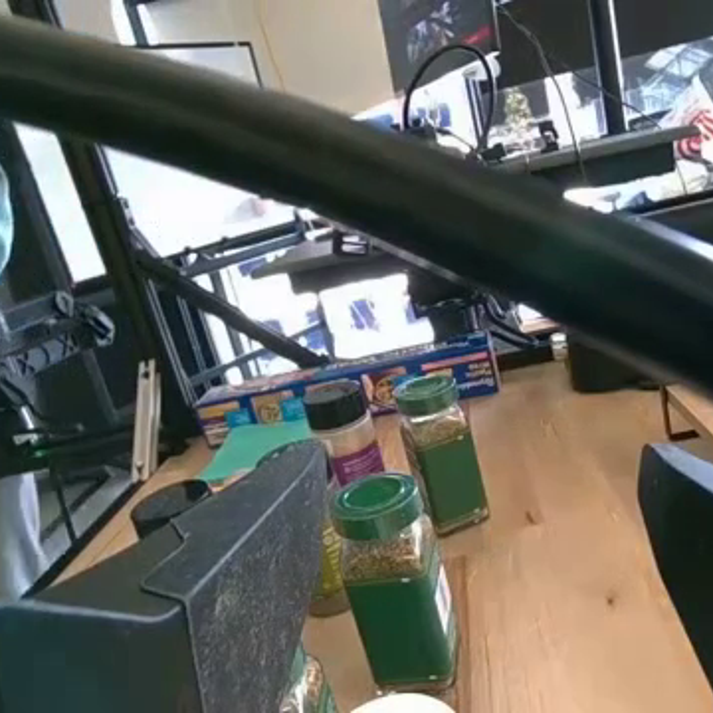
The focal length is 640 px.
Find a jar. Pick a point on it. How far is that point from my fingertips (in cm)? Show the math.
Where the fingertips would meet: pixel (483, 469), depth ≈ 10.9 cm
Jar: pixel (389, 557), depth ≈ 30.6 cm
Forward = object depth - fingertip depth = 30.6 - 10.9 = 19.7 cm
Right of the fingertips ≈ -2.6 cm
Down from the fingertips ≈ 7.6 cm
Straight-line distance = sqrt(forward^2 + right^2 + down^2) = sqrt(19.7^2 + (-2.6)^2 + 7.6^2) = 21.3 cm
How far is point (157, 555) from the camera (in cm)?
6.7
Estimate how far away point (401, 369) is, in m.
0.726
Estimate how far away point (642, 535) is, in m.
0.408
